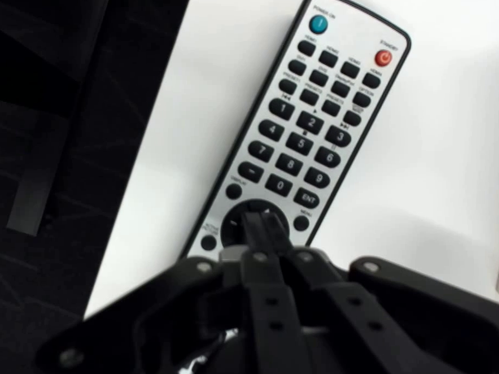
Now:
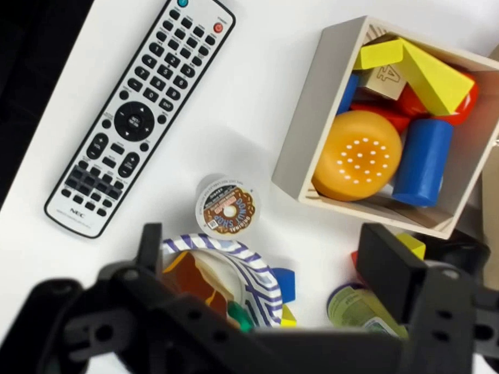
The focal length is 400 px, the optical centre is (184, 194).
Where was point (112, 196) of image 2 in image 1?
hidden
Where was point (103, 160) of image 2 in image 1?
hidden
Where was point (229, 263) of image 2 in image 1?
out of view
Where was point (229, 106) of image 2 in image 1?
[403, 182]
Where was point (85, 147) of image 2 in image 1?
hidden
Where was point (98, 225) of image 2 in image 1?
out of view
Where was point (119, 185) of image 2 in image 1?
hidden
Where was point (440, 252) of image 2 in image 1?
out of view
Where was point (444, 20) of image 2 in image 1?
out of view
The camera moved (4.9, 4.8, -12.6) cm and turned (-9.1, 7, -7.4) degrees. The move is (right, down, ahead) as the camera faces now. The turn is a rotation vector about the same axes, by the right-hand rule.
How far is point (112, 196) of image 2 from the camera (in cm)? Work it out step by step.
In image 1: hidden, so can't triangulate
Depth by eye: about 32.0 cm
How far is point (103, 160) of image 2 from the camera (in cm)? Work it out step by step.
In image 1: hidden, so can't triangulate
Depth by eye: about 31.1 cm
